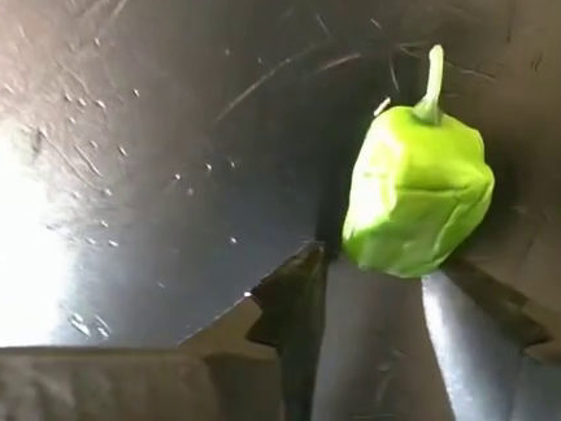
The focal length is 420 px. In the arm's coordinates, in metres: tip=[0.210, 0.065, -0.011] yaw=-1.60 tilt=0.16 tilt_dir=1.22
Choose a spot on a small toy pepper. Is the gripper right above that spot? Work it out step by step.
Small toy pepper: pixel (417, 196)
Spot straight below the gripper: (380, 256)
Offset right in the image ≈ 0.008 m
Offset up in the image ≈ 0.026 m
Image right, in the arm's axes = (cos(yaw), sin(yaw)) = (cos(-1.60), sin(-1.60)) = (-0.029, -1.000)
Image up, in the arm's axes = (-sin(yaw), cos(yaw)) = (1.000, -0.029)
Move = offset right × image right + offset up × image up = 0.008 × (-0.029, -1.000) + 0.026 × (1.000, -0.029) = (0.026, -0.009) m
Goal = tip + move = (0.210, 0.065) + (0.026, -0.009) = (0.236, 0.056) m
Distance to move = √(0.026² + (-0.009)²) = 0.028 m
Lined up (within 0.02 m)? 0.028 ≥ 0.02, so no
